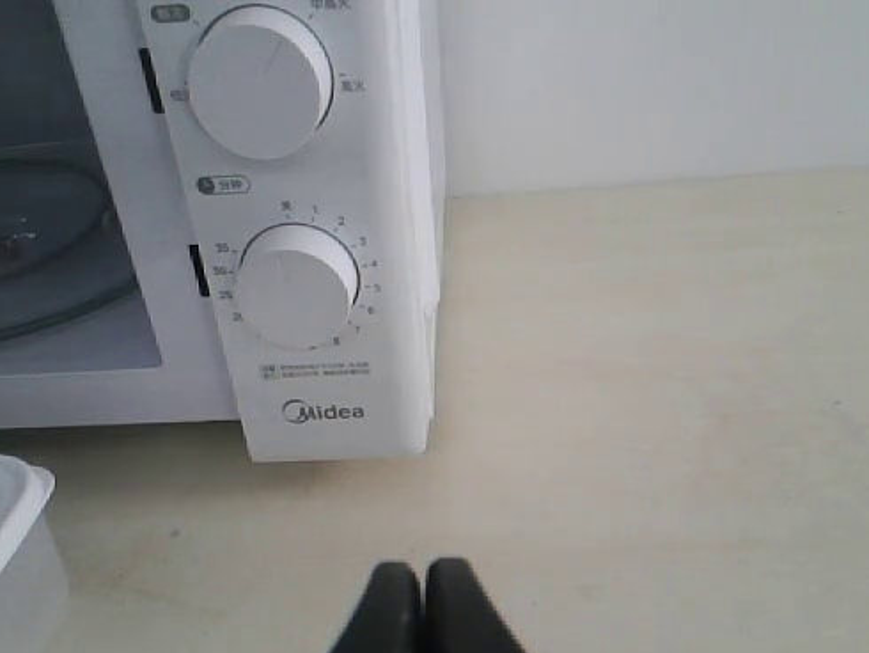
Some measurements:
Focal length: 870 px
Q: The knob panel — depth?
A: about 32.0 cm
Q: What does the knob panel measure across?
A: about 4.3 cm
